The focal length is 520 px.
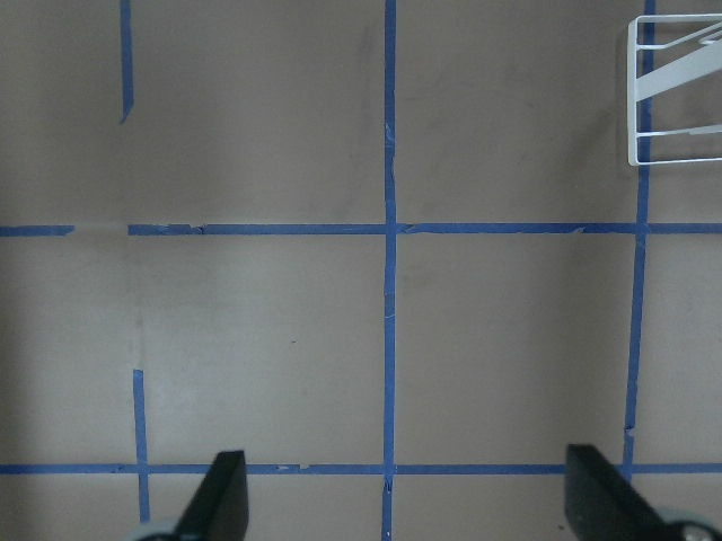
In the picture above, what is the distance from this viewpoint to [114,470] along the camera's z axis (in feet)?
1.732

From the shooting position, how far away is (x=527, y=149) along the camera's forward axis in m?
0.492

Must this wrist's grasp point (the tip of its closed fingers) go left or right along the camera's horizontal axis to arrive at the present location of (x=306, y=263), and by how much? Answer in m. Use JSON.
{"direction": "left", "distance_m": 0.067}

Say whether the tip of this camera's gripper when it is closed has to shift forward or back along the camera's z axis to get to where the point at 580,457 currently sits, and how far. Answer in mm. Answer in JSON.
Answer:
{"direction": "back", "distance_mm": 24}

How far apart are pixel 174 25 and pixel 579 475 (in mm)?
501

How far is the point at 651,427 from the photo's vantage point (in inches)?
20.45

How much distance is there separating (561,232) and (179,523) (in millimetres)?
459

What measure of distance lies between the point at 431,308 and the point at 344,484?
199 mm

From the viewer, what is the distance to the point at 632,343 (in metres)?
0.511

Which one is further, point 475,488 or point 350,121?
point 475,488

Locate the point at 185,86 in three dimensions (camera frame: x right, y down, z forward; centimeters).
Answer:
(-16.5, -17.2, 48.8)

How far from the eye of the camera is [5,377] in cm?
51.8

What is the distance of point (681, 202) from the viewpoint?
496 mm

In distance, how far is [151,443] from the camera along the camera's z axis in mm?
525

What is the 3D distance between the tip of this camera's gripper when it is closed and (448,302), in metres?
0.356

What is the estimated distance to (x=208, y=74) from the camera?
0.487 meters

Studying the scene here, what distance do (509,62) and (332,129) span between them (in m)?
0.175

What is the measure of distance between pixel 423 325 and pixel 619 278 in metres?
0.193

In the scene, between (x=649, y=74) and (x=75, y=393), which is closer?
(x=649, y=74)

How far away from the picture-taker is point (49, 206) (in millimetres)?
500

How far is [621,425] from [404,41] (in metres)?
0.427

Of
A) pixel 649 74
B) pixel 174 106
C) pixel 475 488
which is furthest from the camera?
pixel 475 488

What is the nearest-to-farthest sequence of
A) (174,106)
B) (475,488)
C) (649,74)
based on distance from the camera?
(649,74)
(174,106)
(475,488)

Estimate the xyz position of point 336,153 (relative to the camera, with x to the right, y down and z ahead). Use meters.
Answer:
(-0.025, -0.110, 0.494)

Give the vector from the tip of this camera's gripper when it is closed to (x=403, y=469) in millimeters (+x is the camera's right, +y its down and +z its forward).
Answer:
(28, 142, 366)

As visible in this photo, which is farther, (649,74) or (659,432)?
(659,432)

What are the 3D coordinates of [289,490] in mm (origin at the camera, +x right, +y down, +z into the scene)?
(-75, 222, 529)
